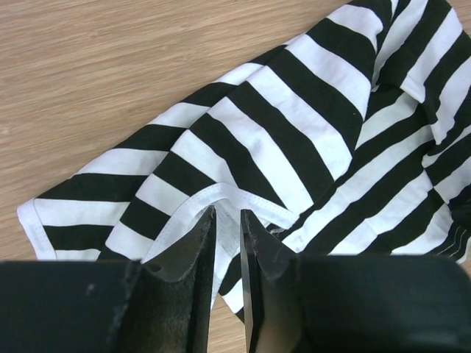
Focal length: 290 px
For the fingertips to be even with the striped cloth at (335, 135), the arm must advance 6.1cm.
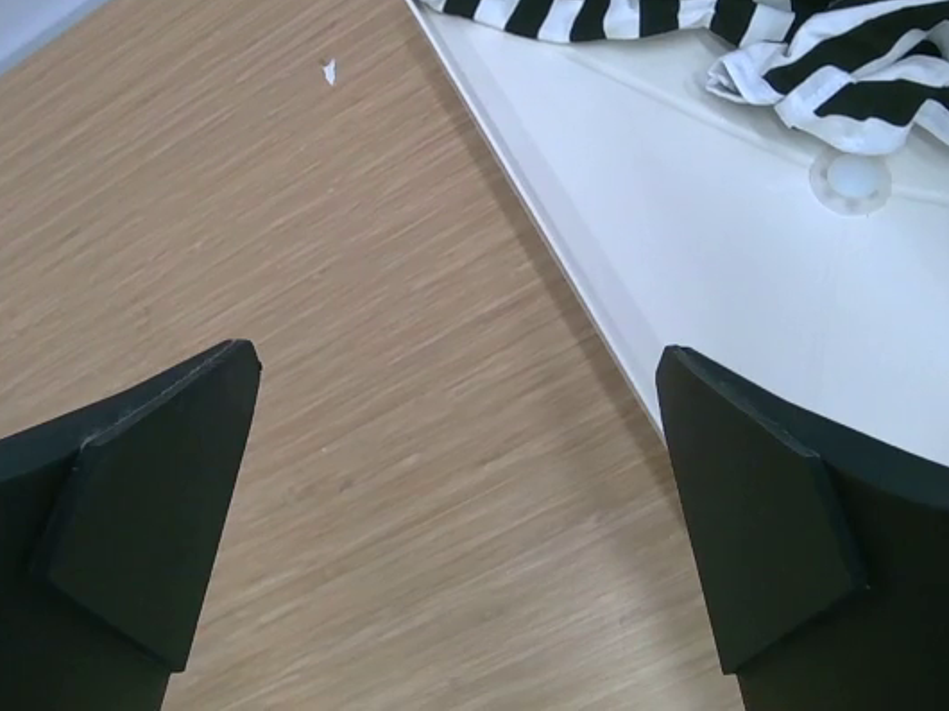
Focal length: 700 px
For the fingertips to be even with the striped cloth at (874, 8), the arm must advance 19.5cm.
